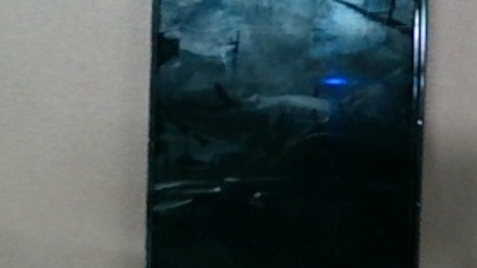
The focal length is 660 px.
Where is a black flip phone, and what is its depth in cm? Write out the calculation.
Location: (291, 52)
Edges: (147, 203), (417, 211)
Size in the image = √((417 − 147)² + (211 − 203)²) = 270 px
Real size ≈ 6.9 cm
Depth = focal length × real size ÷ size in the image = 660 × 6.9 ÷ 270 = 16.9 cm
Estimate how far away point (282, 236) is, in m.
0.166
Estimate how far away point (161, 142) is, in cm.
16.9
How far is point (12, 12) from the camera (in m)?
0.183
